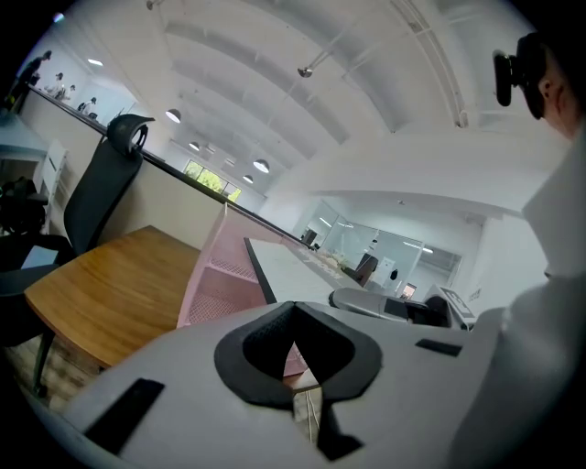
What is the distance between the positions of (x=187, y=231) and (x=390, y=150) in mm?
2800

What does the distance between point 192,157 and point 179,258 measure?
6693 millimetres

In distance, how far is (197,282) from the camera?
117 millimetres

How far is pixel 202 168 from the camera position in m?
5.07

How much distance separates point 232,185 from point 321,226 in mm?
4420

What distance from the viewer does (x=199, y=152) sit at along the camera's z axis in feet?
15.31

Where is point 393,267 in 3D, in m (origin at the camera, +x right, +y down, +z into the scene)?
(2.327, 0.804, 2.802)

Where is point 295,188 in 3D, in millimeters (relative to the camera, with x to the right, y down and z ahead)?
(34, -1423, 4184)

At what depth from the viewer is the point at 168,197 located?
1.639ft

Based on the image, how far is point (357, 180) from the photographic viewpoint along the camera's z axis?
220.8cm

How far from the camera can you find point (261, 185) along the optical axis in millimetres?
6197

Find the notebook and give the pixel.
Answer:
(294, 267)

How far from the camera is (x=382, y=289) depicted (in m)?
2.80

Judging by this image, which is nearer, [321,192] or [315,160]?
[321,192]

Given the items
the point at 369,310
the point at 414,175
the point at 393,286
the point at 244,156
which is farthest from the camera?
the point at 244,156

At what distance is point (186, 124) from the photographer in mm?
3743

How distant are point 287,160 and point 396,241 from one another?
4.49 meters

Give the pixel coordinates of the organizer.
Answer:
(215, 284)

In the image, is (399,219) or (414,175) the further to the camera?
(399,219)
